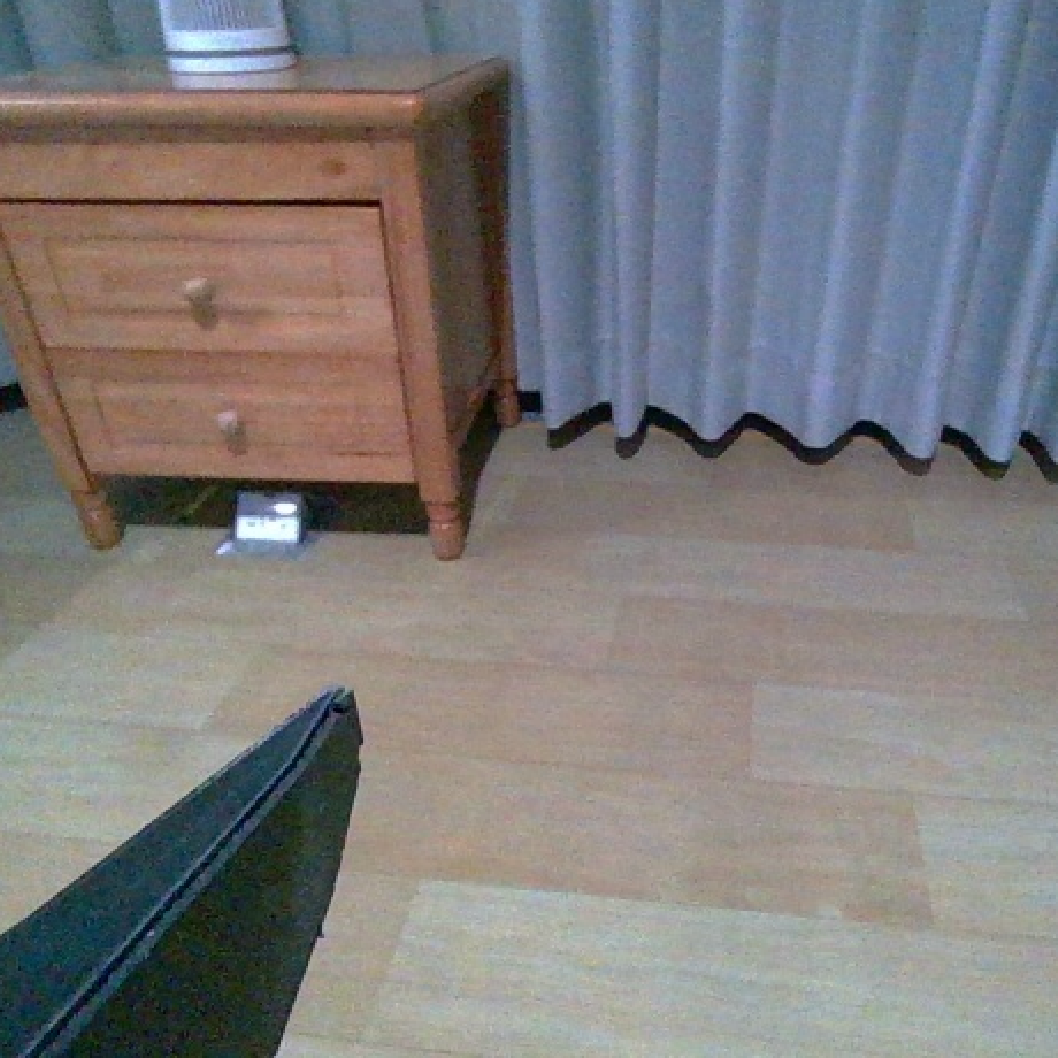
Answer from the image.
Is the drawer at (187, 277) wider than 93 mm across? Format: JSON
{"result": true}
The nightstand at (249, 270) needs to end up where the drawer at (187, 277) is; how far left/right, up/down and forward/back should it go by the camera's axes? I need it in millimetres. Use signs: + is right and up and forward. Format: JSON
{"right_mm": -62, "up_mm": -5, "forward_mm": 5}
